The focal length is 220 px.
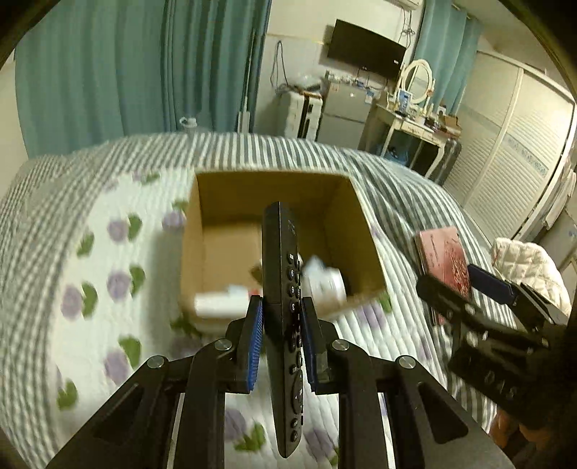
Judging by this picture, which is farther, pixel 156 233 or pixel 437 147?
pixel 437 147

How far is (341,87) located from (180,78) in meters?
1.436

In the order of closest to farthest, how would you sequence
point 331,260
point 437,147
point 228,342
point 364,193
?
1. point 228,342
2. point 331,260
3. point 364,193
4. point 437,147

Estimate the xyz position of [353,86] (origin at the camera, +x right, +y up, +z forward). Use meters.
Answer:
(0.601, 1.302, 1.373)

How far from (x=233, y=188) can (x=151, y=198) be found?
0.584 feet

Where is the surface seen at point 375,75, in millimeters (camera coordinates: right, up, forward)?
(918, 1631, 1495)

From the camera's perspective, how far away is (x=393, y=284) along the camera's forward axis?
0.320 metres

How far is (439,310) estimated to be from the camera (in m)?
0.110

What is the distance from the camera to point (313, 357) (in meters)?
0.069

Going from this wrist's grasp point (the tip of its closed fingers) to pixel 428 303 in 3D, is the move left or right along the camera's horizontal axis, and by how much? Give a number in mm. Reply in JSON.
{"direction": "right", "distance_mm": 99}

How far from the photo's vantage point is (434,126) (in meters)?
1.514

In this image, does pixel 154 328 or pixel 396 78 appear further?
pixel 396 78

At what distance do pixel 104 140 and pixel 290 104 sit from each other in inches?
51.70

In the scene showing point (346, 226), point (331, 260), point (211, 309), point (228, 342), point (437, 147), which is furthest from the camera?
point (437, 147)

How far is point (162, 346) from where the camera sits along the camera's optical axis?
22.6 cm

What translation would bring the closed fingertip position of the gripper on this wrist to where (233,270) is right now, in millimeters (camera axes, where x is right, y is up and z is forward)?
(-66, 1, 185)

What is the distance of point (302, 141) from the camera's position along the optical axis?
0.560 meters

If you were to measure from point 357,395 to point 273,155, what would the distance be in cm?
50.4

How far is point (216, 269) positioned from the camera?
1.022 feet

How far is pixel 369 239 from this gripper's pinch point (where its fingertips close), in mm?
176

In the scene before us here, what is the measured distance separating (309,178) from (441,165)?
2382 millimetres

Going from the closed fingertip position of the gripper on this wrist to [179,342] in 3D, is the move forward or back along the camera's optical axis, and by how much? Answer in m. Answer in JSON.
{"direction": "forward", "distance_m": 0.108}

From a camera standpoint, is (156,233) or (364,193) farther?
(364,193)

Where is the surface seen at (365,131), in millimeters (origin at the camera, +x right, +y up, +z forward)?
(854, 1147, 1878)

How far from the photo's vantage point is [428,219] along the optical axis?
1.162 feet

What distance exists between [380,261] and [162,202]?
36.0cm

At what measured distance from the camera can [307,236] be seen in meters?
0.369
